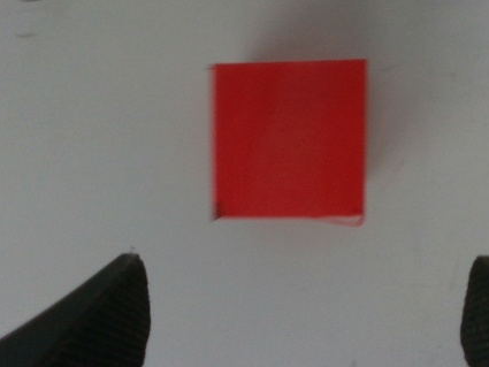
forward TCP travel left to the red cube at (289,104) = 6.2cm.
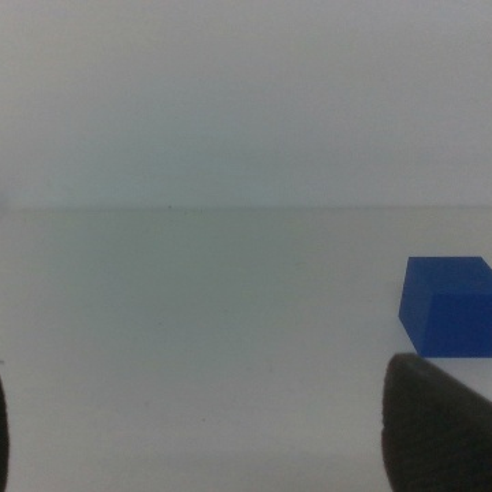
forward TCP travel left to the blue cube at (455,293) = 25.4cm.
